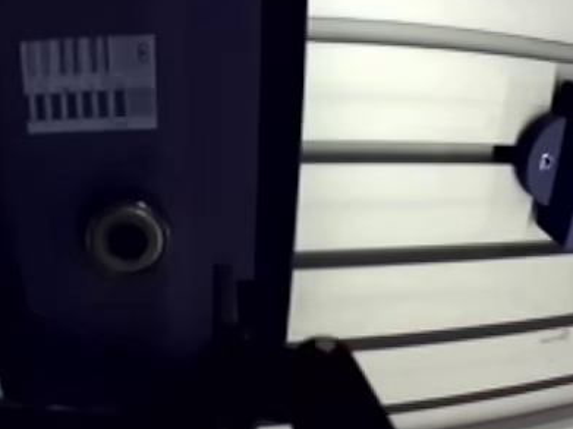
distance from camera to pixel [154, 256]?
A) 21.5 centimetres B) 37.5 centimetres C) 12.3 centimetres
A
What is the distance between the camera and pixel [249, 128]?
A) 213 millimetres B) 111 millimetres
A
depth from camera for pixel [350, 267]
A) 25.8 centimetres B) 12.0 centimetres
A
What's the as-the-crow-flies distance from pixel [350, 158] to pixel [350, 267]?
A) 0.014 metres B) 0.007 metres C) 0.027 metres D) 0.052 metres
D
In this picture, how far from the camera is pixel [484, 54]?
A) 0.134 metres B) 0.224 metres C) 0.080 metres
B
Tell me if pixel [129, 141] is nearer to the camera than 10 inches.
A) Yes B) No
A
